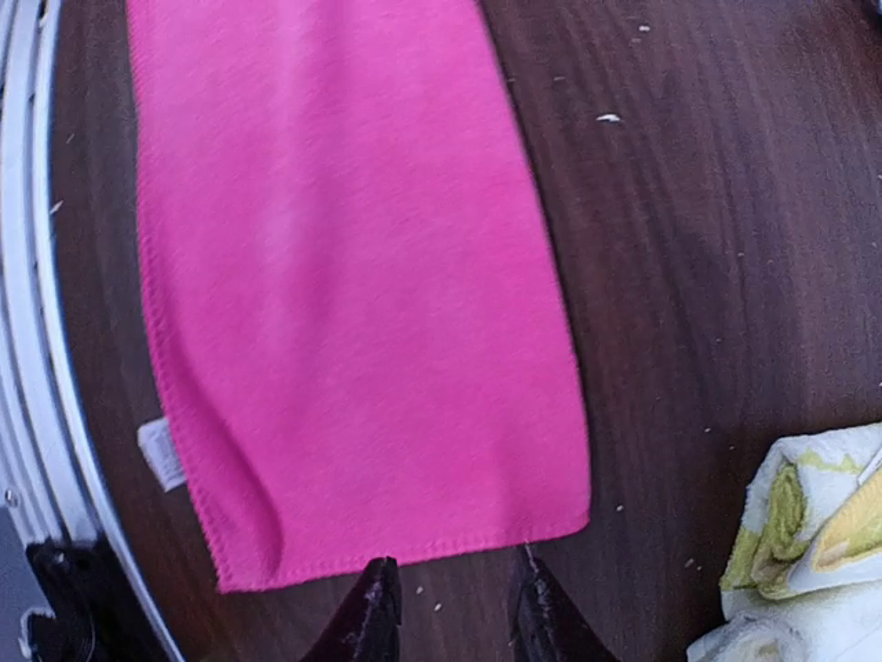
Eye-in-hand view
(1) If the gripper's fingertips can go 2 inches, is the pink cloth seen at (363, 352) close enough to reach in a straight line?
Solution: No
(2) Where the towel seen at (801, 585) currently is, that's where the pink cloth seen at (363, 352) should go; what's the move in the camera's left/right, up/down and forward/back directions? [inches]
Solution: Right: 6.5 inches / down: 3.5 inches / back: 1.6 inches
